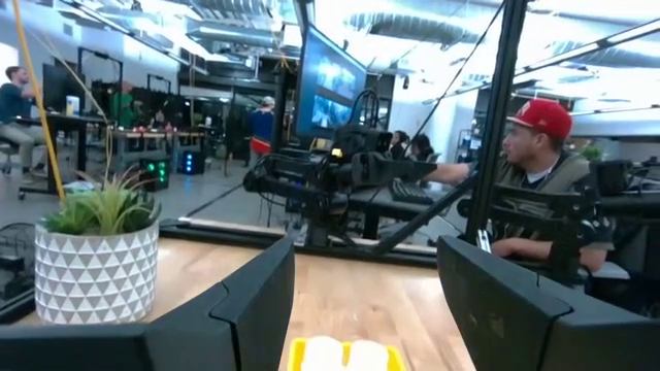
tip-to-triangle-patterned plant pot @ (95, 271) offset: 28.5 centimetres to the left, 16.4 centimetres down and 22.9 centimetres forward.
